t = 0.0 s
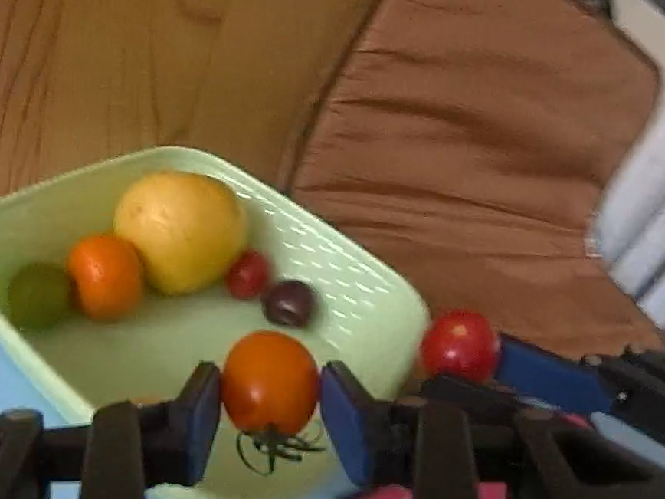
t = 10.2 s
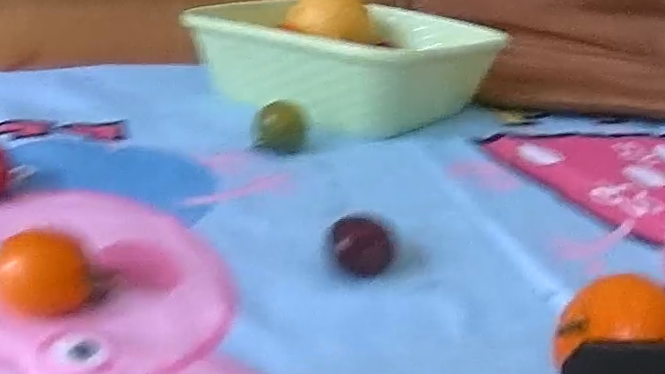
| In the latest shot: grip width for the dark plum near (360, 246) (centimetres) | 3 |
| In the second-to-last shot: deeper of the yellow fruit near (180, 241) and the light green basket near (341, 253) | light green basket |
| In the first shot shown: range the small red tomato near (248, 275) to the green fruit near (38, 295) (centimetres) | 11 |
